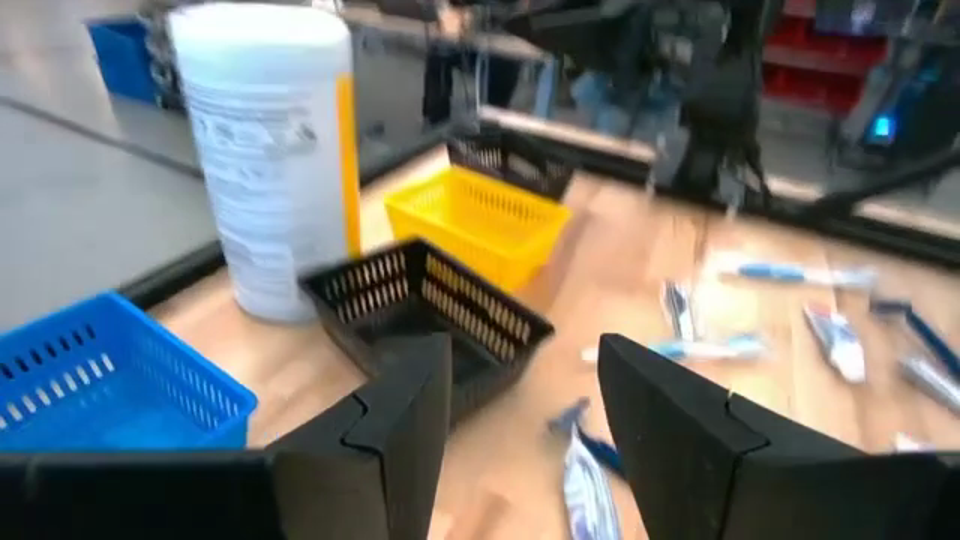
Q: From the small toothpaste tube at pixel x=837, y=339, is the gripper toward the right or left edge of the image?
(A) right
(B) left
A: B
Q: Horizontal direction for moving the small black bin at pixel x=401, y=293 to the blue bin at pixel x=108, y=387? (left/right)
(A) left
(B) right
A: A
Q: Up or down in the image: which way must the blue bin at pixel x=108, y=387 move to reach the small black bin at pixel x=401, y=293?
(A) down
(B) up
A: B
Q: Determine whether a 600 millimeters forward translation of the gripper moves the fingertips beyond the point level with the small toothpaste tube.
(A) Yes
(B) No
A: A
